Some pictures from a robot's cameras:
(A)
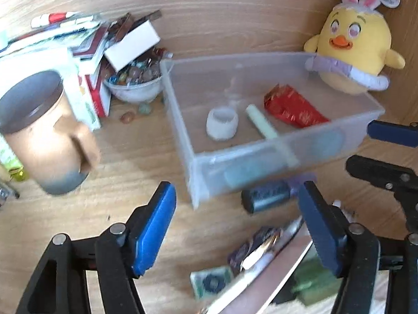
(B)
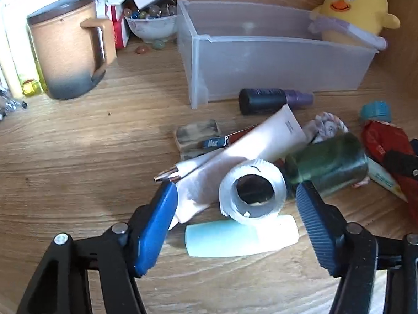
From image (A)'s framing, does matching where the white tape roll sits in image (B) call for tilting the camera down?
no
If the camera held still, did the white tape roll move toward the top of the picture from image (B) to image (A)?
yes
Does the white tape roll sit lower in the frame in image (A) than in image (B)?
no
